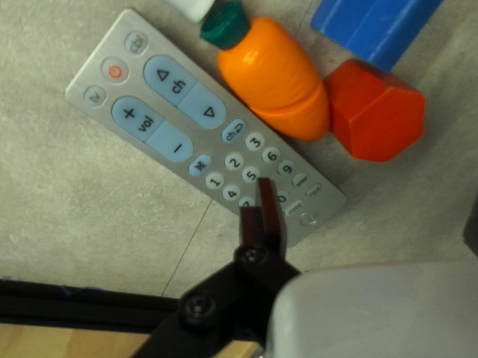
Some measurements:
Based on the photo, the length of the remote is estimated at 149 millimeters.
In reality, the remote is 47 millimeters wide.
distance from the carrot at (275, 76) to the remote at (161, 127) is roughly 55 millimeters
